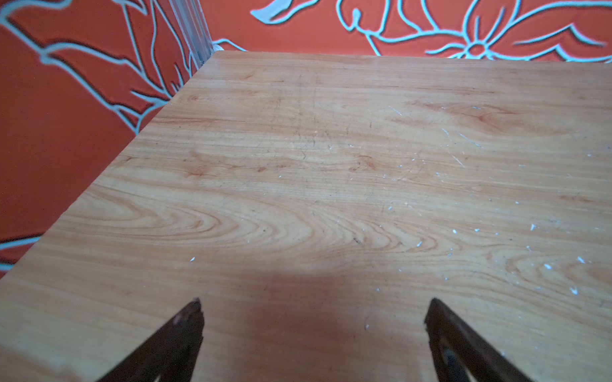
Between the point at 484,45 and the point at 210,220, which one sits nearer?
the point at 210,220

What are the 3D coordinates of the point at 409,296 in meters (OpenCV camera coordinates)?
(0.074, 0.070, 0.160)

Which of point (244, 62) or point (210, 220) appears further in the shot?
point (244, 62)

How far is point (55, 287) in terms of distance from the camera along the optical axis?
0.600ft

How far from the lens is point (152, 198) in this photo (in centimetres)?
22.9

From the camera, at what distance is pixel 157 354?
7.0 centimetres

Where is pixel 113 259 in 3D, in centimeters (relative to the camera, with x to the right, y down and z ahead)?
(-16.1, 5.3, 19.4)

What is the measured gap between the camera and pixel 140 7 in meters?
0.329

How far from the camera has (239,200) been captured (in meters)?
0.221

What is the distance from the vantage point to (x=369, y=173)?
22.9cm

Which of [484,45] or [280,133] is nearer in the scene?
[280,133]

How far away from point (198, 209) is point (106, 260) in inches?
3.09

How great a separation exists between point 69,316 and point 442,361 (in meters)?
0.240

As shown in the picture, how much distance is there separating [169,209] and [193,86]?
0.224m

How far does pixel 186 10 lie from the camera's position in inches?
15.48

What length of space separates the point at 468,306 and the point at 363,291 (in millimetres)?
71

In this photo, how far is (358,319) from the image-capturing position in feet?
0.508

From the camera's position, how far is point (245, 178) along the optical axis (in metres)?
0.237

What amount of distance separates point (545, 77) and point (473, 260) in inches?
13.06

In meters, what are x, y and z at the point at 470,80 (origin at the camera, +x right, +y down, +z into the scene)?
(0.241, -0.151, 0.318)

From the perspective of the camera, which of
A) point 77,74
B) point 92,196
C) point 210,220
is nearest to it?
point 210,220

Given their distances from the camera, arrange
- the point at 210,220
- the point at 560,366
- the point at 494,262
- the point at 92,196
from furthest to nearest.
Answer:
the point at 92,196
the point at 210,220
the point at 494,262
the point at 560,366

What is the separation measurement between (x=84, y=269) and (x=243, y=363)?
0.507 ft
